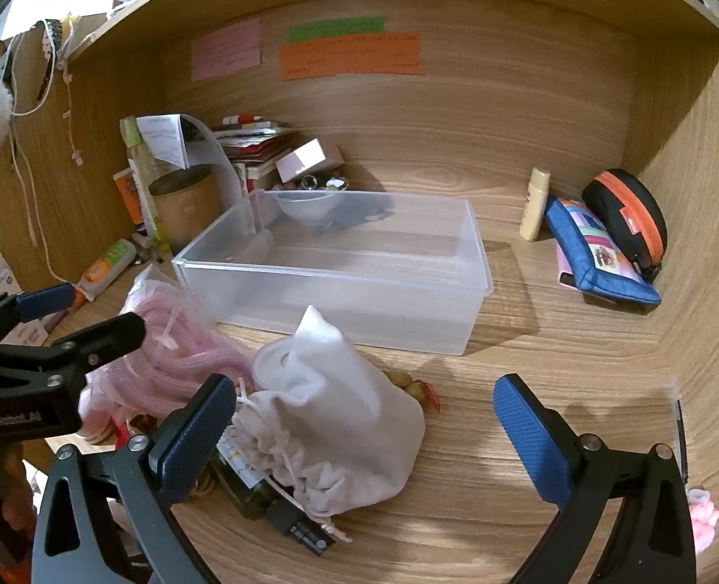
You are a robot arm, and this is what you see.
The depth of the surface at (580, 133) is 301 mm.
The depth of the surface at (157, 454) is 57 mm.
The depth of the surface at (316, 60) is 341 mm.
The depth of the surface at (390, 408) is 150 mm.
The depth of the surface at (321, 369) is 140 mm.
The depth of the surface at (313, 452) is 131 mm.
